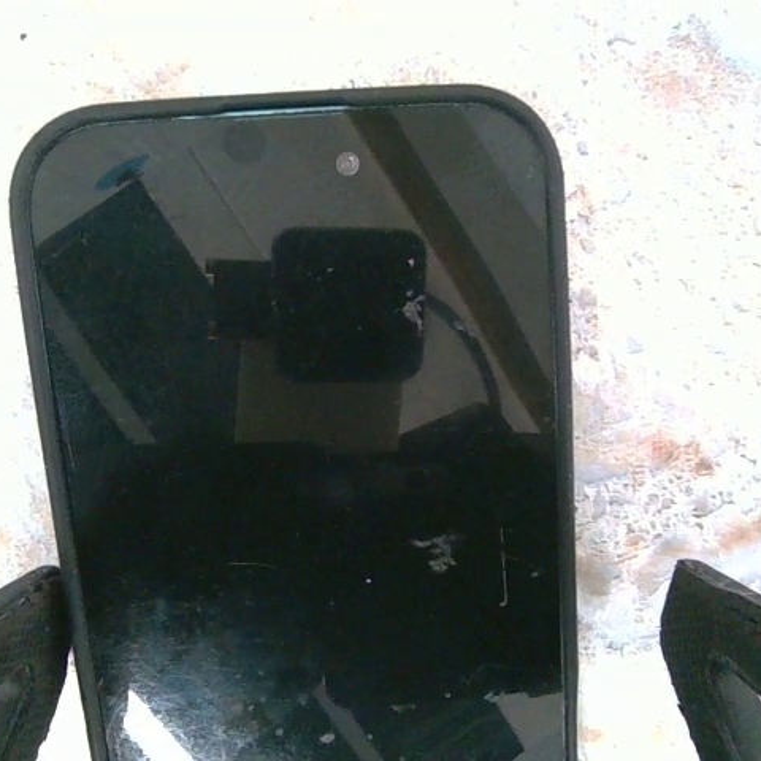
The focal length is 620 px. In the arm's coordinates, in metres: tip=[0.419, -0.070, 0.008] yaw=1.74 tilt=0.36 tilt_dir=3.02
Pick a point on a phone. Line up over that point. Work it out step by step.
Phone: at (294, 300)
Going straight down, the gripper lands at: (366, 597)
Error right in the picture ≈ -0.011 m
Error up in the picture ≈ 0.045 m
Picture right, in the arm's axes = (cos(yaw), sin(yaw)) = (cos(1.74), sin(1.74)) = (-0.168, 0.986)
Picture up, in the arm's axes = (-sin(yaw), cos(yaw)) = (-0.986, -0.168)
Move = error right · picture right + error up · picture up = -0.011 · (-0.168, 0.986) + 0.045 · (-0.986, -0.168) = (-0.043, -0.018) m
Goal = tip + move = (0.419, -0.070) + (-0.043, -0.018) = (0.376, -0.088) m
Distance to move = √((-0.043)² + (-0.018)²) = 0.047 m
Lined up already (within 0.02 m)? 0.047 ≥ 0.02, so no
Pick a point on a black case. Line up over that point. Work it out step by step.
Black case: at (435, 94)
Going straight down, the gripper lands at: (366, 597)
Error right in the picture ≈ 0.009 m
Error up in the picture ≈ 0.072 m
Picture right, in the arm's axes = (cos(yaw), sin(yaw)) = (cos(1.74), sin(1.74)) = (-0.168, 0.986)
Picture up, in the arm's axes = (-sin(yaw), cos(yaw)) = (-0.986, -0.168)
Move = error right · picture right + error up · picture up = 0.009 · (-0.168, 0.986) + 0.072 · (-0.986, -0.168) = (-0.073, -0.003) m
Goal = tip + move = (0.419, -0.070) + (-0.073, -0.003) = (0.346, -0.073) m
Distance to move = √((-0.073)² + (-0.003)²) = 0.073 m
Lined up already (within 0.02 m)? 0.073 ≥ 0.02, so no
